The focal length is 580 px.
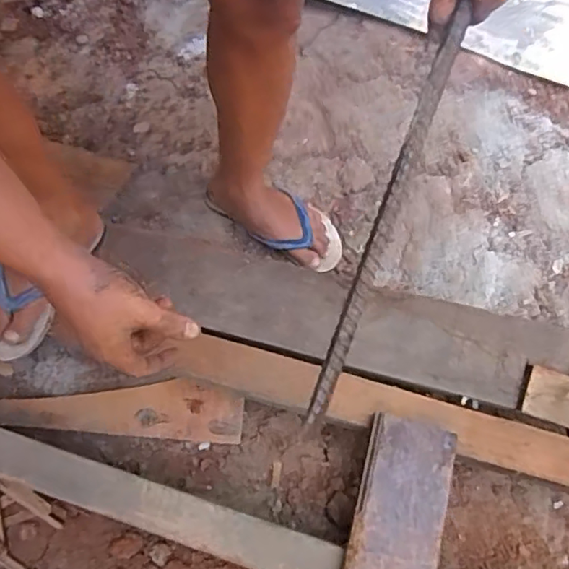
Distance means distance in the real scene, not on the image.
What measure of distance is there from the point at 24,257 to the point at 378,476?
463mm

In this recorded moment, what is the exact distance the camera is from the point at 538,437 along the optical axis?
2.307 feet

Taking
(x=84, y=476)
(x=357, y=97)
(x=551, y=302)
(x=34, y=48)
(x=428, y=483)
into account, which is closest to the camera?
(x=428, y=483)

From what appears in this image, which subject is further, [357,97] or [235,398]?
[357,97]

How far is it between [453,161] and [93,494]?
0.818m

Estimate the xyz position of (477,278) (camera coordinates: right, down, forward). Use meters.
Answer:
(0.334, -0.010, 0.993)

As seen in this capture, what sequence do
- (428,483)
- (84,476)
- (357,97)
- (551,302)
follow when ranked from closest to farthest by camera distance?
(428,483) < (84,476) < (551,302) < (357,97)

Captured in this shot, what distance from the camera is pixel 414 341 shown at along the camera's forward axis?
77.7cm

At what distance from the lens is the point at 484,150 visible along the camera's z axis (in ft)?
3.535

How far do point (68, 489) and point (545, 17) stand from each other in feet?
4.047

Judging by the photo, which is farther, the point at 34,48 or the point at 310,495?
the point at 34,48

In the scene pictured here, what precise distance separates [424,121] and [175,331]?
0.951 ft

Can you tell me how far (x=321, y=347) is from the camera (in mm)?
782

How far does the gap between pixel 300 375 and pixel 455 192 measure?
507 mm

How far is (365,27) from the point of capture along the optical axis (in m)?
1.246

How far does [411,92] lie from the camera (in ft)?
3.770

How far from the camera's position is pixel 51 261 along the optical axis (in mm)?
417

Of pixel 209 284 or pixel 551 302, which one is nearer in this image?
pixel 209 284

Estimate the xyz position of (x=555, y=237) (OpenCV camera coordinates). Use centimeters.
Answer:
(48.3, -8.2, 102.4)

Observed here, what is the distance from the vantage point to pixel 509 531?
82.4 cm

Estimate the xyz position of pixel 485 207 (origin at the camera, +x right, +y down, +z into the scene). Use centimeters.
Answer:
(36.6, -13.9, 105.1)

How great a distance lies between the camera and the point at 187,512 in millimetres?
711

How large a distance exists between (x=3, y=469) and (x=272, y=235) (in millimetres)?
534
